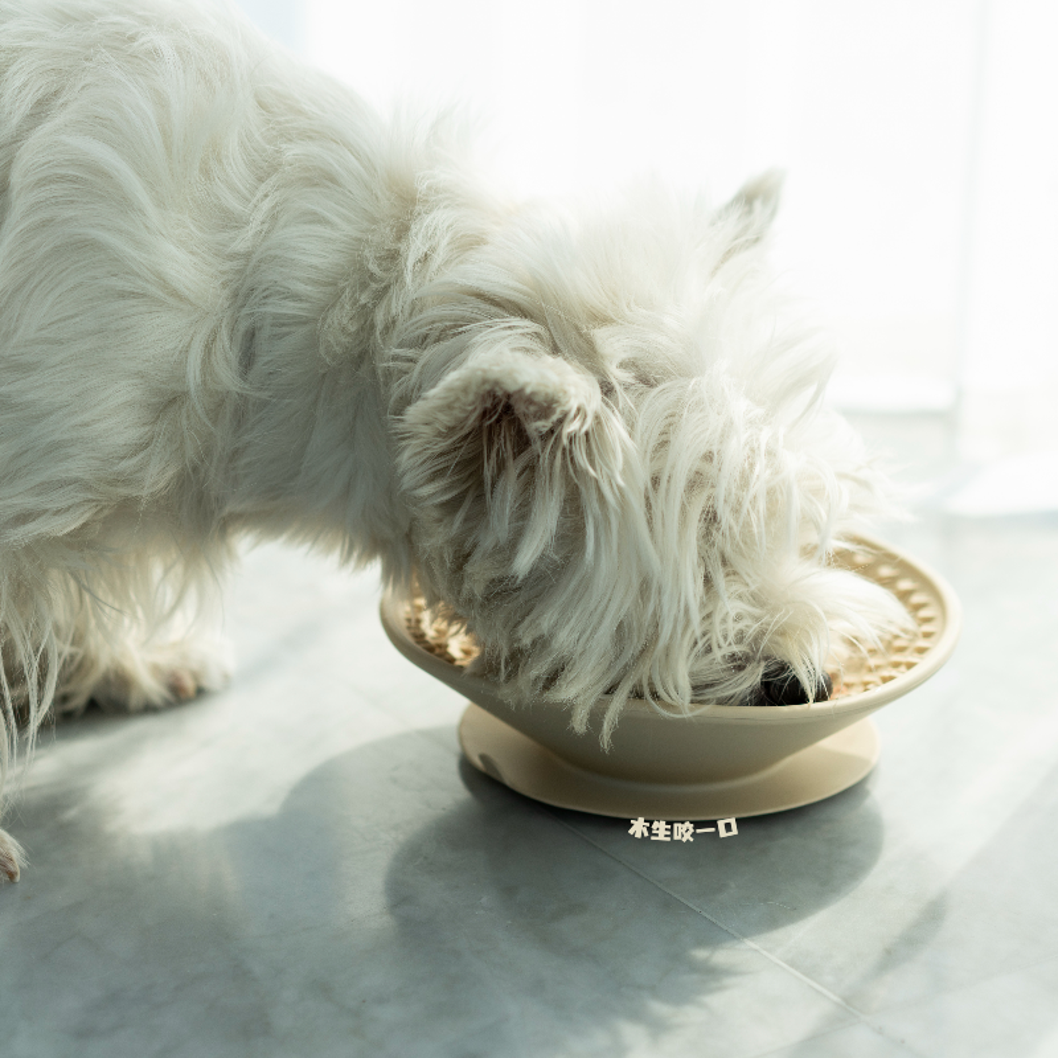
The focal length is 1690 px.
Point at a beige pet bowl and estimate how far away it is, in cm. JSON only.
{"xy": [708, 738], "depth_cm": 54.8}
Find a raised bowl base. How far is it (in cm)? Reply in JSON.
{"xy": [665, 798], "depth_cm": 58.2}
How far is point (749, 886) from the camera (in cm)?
55.2
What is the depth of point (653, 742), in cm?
55.4
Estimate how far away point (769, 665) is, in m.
0.546
